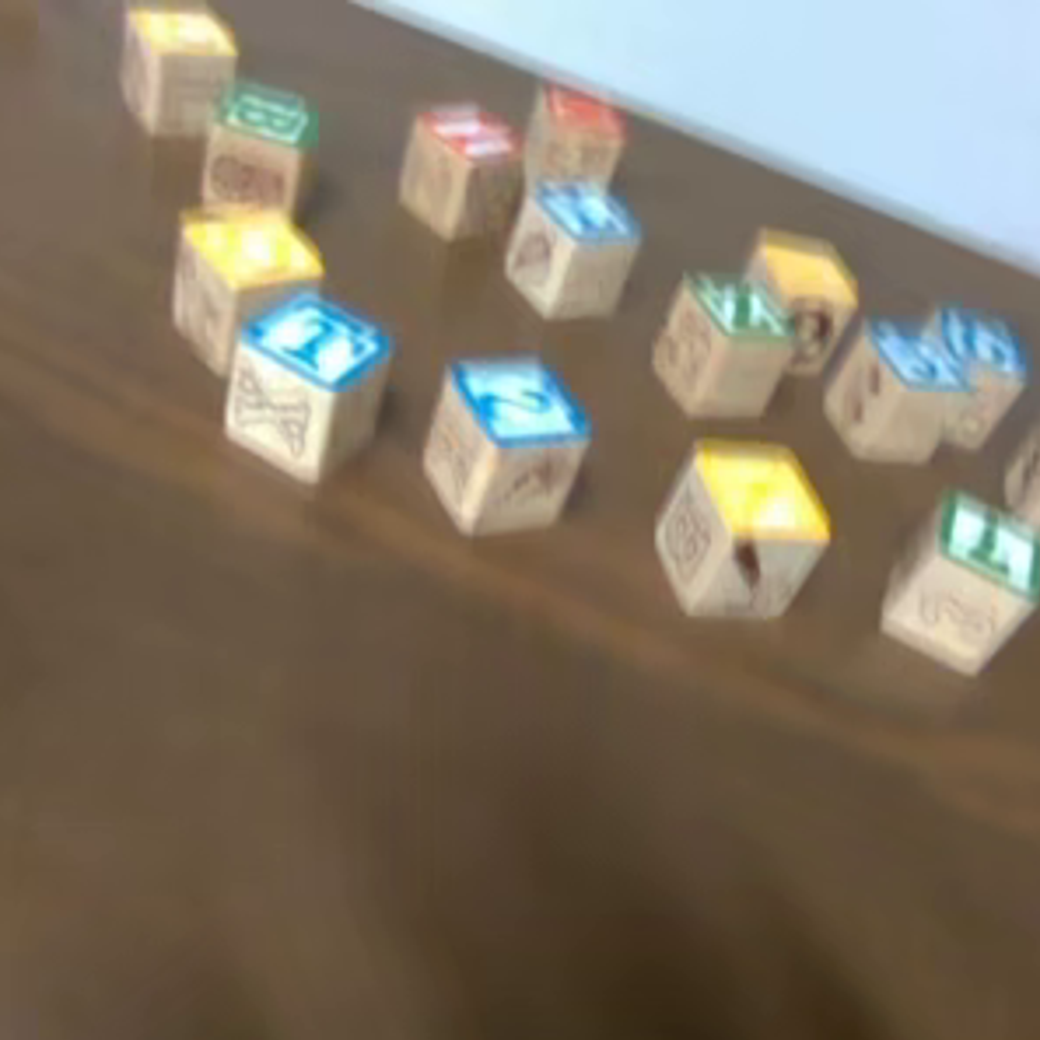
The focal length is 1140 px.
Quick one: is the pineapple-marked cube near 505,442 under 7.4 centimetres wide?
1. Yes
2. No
1. Yes
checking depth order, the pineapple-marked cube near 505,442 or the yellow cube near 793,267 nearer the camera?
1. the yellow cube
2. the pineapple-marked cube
2. the pineapple-marked cube
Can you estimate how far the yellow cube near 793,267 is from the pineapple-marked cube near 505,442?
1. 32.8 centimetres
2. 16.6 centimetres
2. 16.6 centimetres
